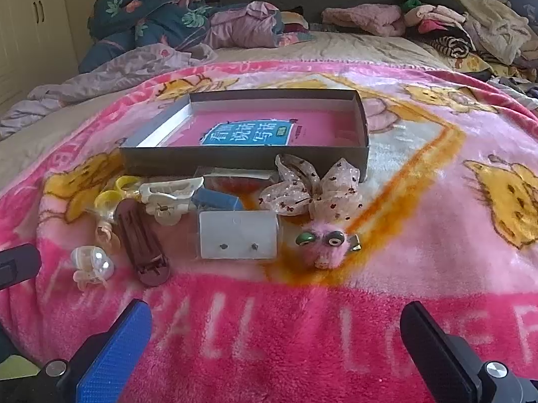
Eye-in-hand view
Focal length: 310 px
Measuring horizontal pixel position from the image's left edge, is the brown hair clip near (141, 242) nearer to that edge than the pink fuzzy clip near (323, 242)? yes
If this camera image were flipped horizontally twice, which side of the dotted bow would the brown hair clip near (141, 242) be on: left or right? left
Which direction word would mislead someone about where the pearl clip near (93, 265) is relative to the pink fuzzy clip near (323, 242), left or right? right
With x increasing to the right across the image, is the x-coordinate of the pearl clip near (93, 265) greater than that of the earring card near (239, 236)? no
